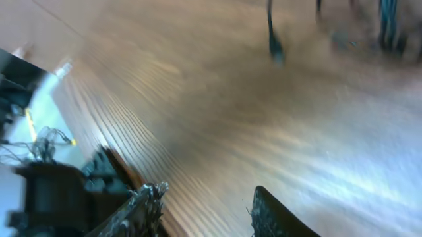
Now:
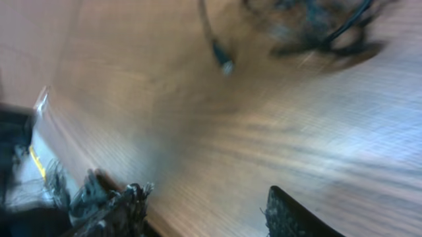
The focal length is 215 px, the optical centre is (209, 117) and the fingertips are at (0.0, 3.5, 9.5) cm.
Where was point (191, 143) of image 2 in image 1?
[210, 142]
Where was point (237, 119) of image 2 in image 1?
[262, 130]
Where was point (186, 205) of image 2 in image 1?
[193, 200]
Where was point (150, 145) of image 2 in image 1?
[166, 134]
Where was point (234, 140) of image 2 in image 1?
[254, 149]
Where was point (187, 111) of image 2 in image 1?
[212, 112]
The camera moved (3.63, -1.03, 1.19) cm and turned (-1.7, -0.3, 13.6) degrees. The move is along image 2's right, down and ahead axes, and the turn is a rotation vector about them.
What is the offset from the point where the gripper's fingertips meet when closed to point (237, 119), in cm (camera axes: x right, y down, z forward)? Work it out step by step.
In image 1: (262, 130)
Lens distortion: small
Without the rotation = (262, 130) rotated by (1.7, 0.3, -13.6) degrees = (264, 111)
Shift in x = 264 - 237 = 27 px
Pixels from centre = 264 - 209 = 55 px
Depth = (focal length × move right - pixels from centre × move ahead) / shift = (215 × 3.63 - 55 × 1.19) / 27 = (780.45 - 65.45) / 27 = 715 / 27 = 26.5 cm
Right of the camera = (x - centre x) × depth / focal length = (237 - 209) × 26.5 / 215 = 3.5 cm
Down from the camera = (y - centre y) × depth / focal length = (119 - 117) × 26.5 / 215 = 0.2 cm
From the fingertips = (right, down, depth) - fingertips = (3.5, 0.2, 26.5) - (0.0, 3.5, 9.5) = (3.5, -3.3, 17.0) cm
Between the fingers? no
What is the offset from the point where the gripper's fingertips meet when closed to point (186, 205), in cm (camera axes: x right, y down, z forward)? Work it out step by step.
In image 1: (193, 200)
Lens distortion: small
Without the rotation = (193, 200) rotated by (1.7, 0.3, -13.6) degrees = (213, 194)
Shift in x = 213 - 186 = 27 px
Pixels from centre = 213 - 209 = 4 px
Depth = (focal length × move right - pixels from centre × move ahead) / shift = (215 × 3.63 - 4 × 1.19) / 27 = (780.45 - 4.76) / 27 = 775.69 / 27 = 28.7 cm
Right of the camera ≈ -3.1 cm
Down from the camera ≈ 11.9 cm
From the fingertips = (right, down, depth) - fingertips = (-3.1, 11.9, 28.7) - (0.0, 3.5, 9.5) = (-3.1, 8.4, 19.2) cm
Between the fingers? no
